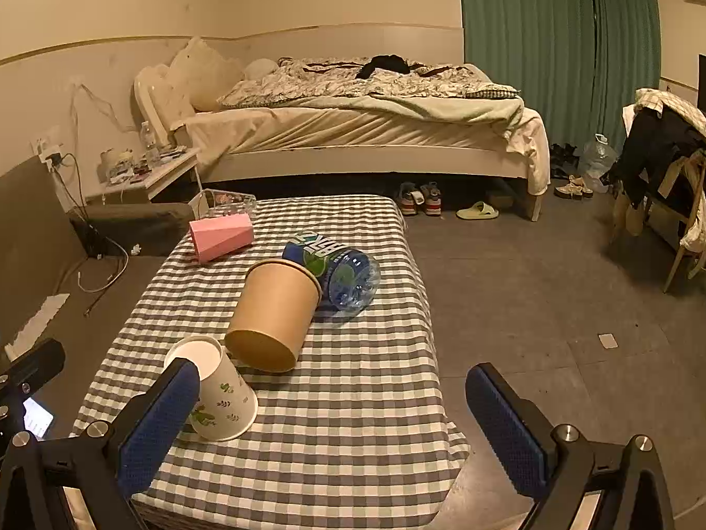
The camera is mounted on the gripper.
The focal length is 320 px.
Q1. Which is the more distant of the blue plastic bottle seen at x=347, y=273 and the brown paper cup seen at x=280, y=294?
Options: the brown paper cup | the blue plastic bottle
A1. the blue plastic bottle

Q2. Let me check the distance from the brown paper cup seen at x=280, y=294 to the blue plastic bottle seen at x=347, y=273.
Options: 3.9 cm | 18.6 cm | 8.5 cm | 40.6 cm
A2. 8.5 cm

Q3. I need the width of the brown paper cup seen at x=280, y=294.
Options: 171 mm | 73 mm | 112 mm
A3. 73 mm

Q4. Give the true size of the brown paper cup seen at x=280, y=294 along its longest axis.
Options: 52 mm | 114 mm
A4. 114 mm

